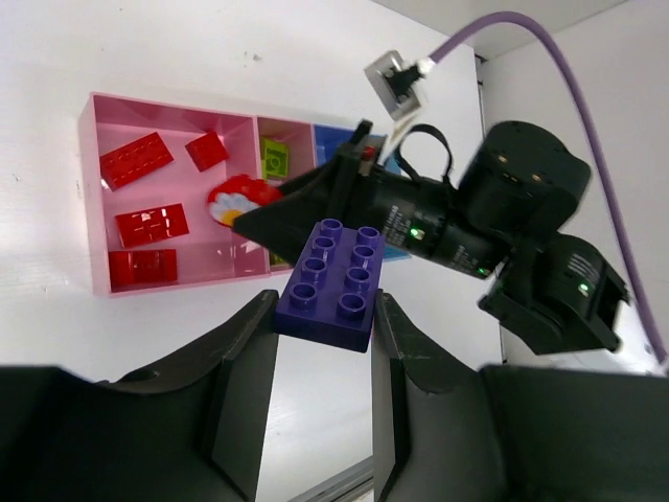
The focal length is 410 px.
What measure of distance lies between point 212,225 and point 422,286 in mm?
379

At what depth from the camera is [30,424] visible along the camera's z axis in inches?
1.42

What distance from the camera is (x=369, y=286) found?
0.145m

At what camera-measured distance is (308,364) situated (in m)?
0.533

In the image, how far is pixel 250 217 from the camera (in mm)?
321

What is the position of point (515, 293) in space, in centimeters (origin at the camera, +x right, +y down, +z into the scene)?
(12.5, 2.7, 28.2)

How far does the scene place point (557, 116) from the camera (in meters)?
0.802

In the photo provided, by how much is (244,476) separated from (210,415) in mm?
35

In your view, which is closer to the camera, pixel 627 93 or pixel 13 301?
pixel 13 301

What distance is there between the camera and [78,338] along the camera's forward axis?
37.0cm

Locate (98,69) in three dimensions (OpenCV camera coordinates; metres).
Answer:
(-0.227, -0.179, 0.392)

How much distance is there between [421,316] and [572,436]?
673 mm

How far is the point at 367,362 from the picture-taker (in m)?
0.601

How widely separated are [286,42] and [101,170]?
0.988 feet

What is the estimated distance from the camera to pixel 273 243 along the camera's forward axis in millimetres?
326

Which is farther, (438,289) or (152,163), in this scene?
(438,289)

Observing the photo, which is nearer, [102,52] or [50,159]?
[50,159]
